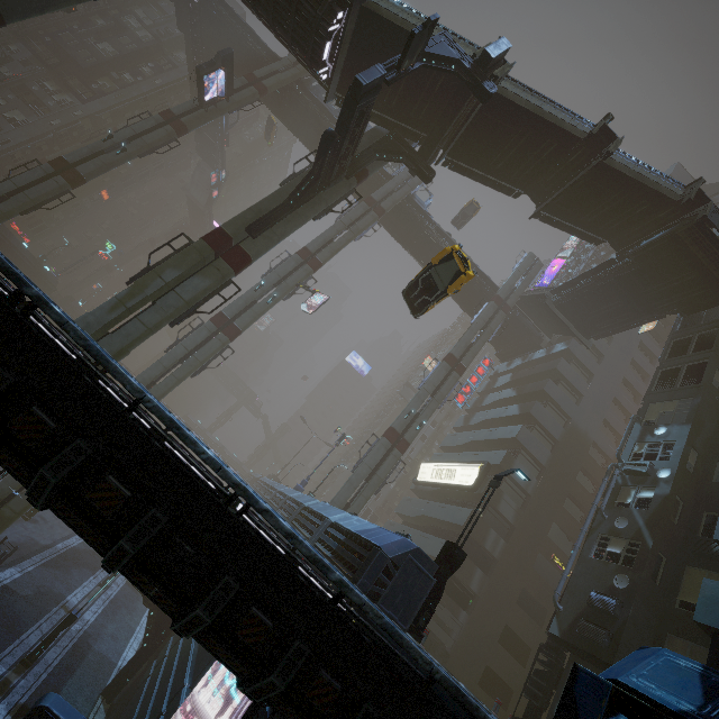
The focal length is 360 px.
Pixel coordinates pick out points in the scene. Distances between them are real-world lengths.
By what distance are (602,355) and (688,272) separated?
16.7m

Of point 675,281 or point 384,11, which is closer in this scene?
point 384,11

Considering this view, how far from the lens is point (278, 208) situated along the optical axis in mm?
17172

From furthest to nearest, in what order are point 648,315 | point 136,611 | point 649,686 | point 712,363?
1. point 136,611
2. point 648,315
3. point 712,363
4. point 649,686

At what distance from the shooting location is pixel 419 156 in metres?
21.3

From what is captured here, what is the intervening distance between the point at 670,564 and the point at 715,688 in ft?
53.6

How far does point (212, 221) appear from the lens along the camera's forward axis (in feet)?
217

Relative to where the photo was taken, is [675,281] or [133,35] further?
[133,35]

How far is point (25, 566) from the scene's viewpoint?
2238 cm

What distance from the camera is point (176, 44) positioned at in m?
53.5

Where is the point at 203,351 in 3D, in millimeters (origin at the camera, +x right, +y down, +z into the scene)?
(-10969, -594, 25344)

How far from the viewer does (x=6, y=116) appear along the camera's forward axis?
43250mm

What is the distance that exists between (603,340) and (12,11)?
162 feet

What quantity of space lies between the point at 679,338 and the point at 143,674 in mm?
37404

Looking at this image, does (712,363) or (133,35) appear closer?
(712,363)

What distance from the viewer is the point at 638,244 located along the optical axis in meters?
24.0

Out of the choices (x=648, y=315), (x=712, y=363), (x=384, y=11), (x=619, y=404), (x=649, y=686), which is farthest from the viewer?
(x=619, y=404)

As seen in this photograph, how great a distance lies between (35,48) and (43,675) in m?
68.4

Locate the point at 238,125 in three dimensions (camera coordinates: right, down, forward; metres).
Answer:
(-23.49, -45.57, 69.94)

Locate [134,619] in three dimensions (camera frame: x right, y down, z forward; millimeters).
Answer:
(-16858, 19465, 26906)

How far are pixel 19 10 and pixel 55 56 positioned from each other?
149ft

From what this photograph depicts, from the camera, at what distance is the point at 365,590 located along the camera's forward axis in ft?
33.2

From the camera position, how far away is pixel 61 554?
26.5 m
